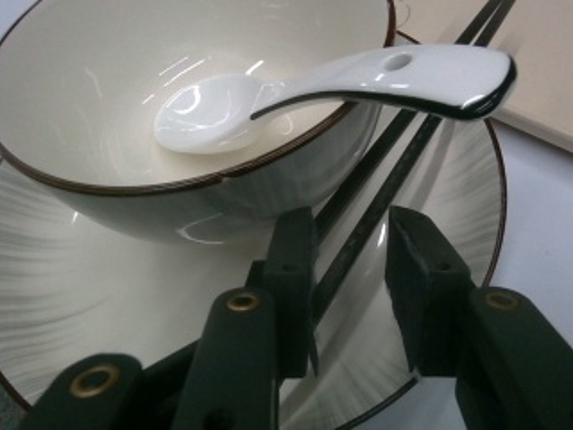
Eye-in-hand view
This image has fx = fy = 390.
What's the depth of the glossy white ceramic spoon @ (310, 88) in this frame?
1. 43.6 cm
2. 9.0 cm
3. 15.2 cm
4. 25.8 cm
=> 2.
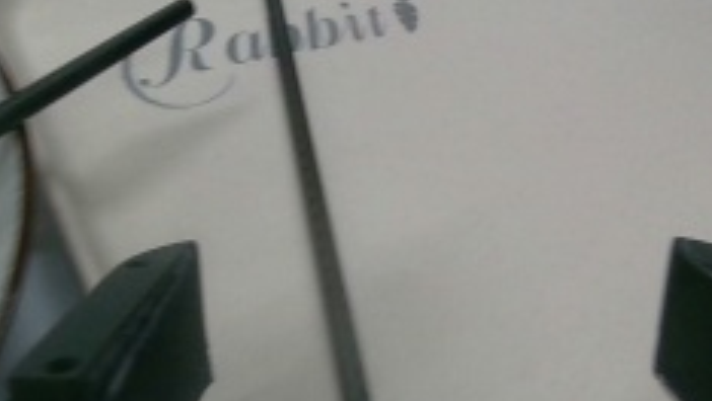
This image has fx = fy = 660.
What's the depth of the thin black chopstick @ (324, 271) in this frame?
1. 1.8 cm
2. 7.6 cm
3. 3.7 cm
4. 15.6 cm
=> 4.
